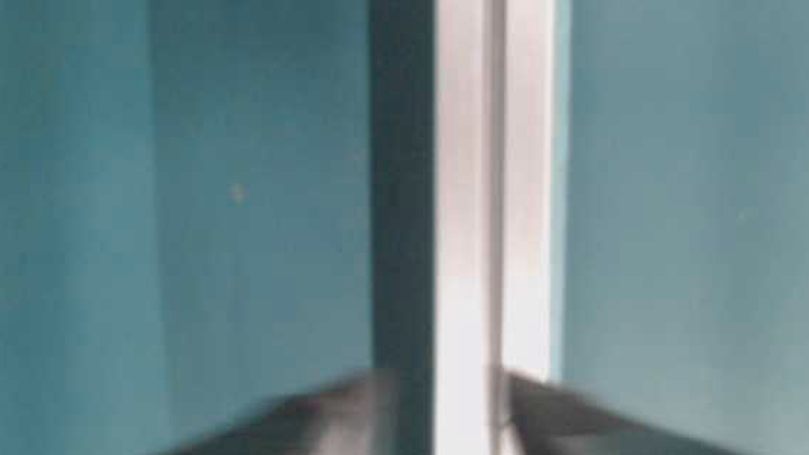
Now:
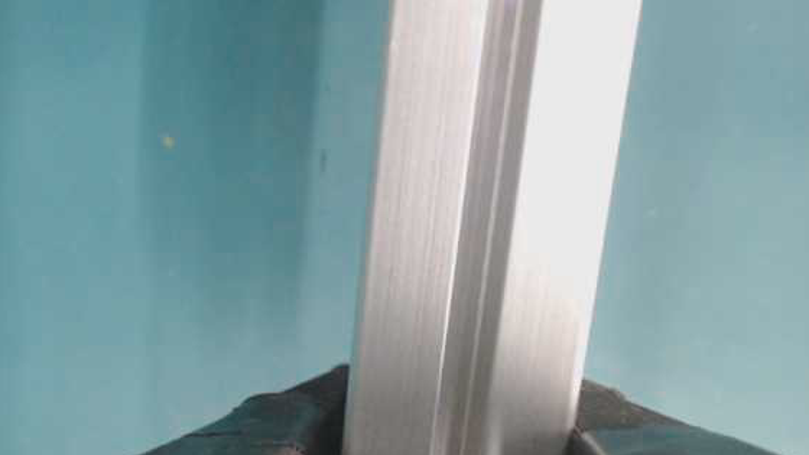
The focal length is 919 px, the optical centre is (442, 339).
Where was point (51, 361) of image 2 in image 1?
[117, 431]
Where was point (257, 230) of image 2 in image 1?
[315, 271]
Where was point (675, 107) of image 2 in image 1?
[746, 89]
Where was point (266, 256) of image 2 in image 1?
[327, 297]
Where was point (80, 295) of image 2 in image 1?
[140, 359]
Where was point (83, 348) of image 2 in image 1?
[148, 414]
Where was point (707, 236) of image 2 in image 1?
[797, 223]
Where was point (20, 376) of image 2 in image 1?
[88, 449]
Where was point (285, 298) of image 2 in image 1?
[351, 339]
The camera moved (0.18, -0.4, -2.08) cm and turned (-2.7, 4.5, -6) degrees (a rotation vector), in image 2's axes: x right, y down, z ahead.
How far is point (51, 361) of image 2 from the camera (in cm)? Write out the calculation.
Match in image 1: (117, 431)
Lens distortion: small
Without the rotation = (117, 431) rotated by (2.7, -4.5, 6) degrees = (29, 350)
Disparity in x = 29 − 51 = -22 px
Pixels from centre = 29 − 442 = -413 px
Depth = (focal length × move right − pixels from centre × move ahead) / disparity = (919 × 0.18 − (-413) × (-2.08)) / (-22) = (165.42 − 859.04) / (-22) = -693.62 / (-22) = 31.5 cm
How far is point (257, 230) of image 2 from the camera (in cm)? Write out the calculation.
Match in image 1: (315, 271)
Lens distortion: small
Without the rotation = (315, 271) rotated by (2.7, -4.5, 6) degrees = (250, 209)
Disparity in y = 209 − 230 = -21 px
Pixels from centre = 209 − 339 = -130 px
Depth = (focal length × move down − pixels from centre × move ahead) / disparity = (919 × (-0.4) − (-130) × (-2.08)) / (-21) = (-367.6 − 270.4) / (-21) = -638 / (-21) = 30.4 cm
